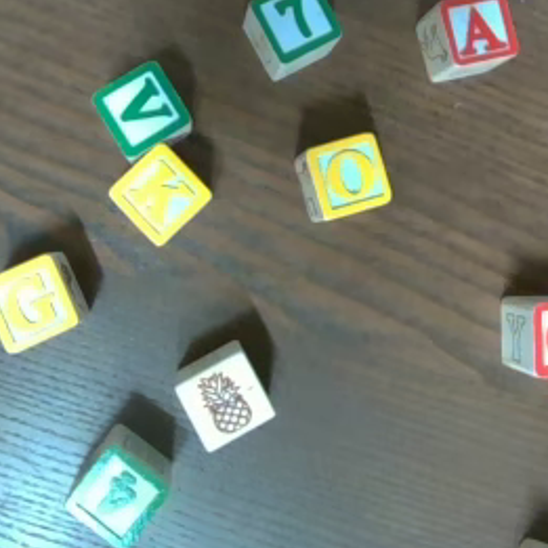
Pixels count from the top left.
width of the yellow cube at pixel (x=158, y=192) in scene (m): 0.030
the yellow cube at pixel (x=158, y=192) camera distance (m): 0.269
